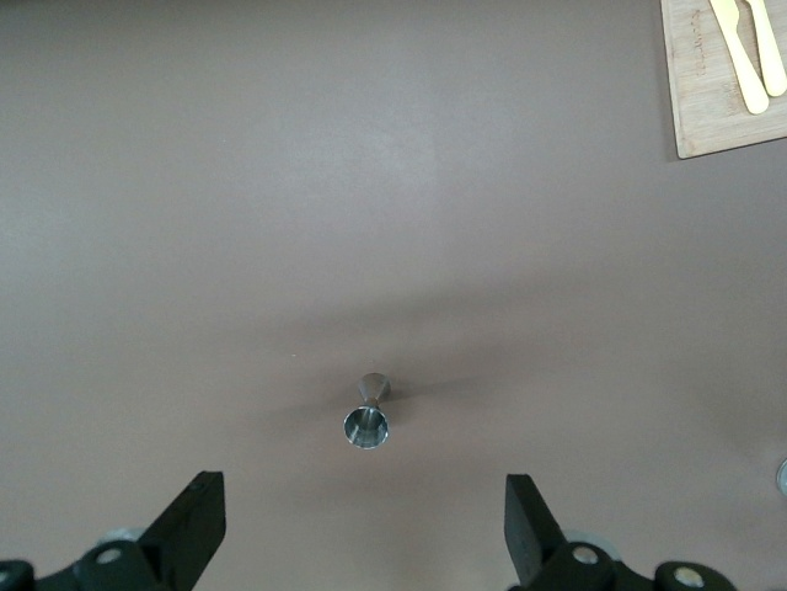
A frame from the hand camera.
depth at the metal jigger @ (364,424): 51.0 centimetres
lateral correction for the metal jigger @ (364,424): left
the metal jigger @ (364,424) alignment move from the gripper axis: left 2.6 centimetres, down 10.0 centimetres
